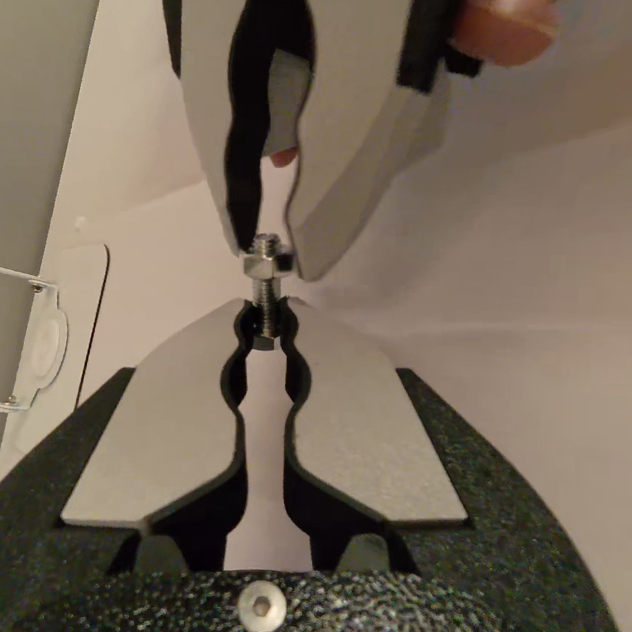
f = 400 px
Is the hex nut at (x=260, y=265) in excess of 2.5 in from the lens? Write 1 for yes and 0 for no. 1
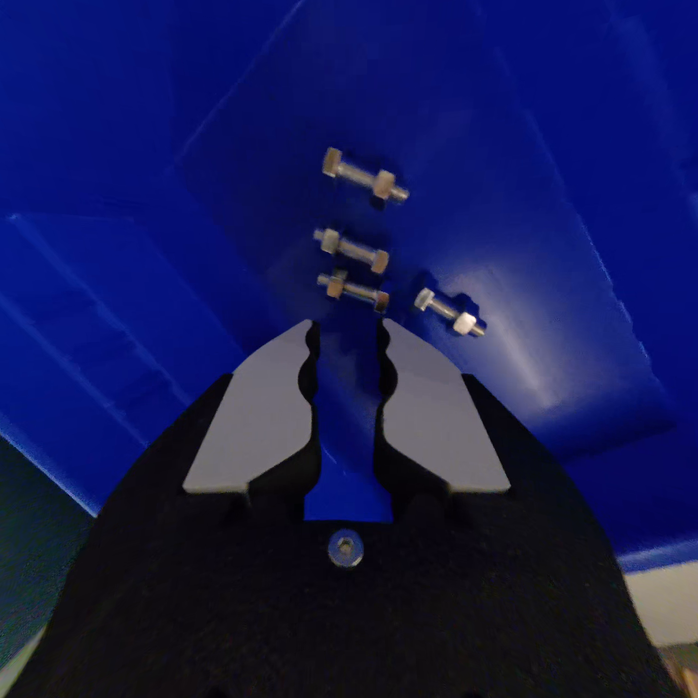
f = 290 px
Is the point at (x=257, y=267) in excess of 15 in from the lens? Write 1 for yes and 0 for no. 0
